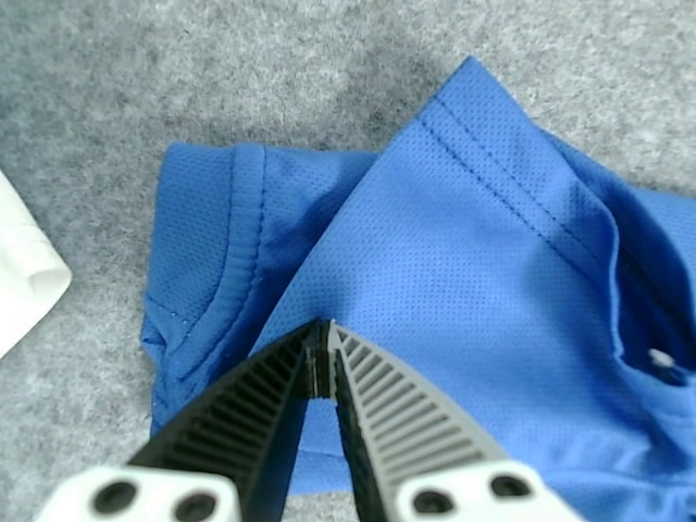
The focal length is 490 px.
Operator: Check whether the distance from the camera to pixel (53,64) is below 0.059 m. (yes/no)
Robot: No
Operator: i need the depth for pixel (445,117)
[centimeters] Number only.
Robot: 11.8
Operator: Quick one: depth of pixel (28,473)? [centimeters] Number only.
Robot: 14.8
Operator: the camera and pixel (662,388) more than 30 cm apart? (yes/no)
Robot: No
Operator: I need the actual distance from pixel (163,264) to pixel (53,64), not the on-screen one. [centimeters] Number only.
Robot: 5.9
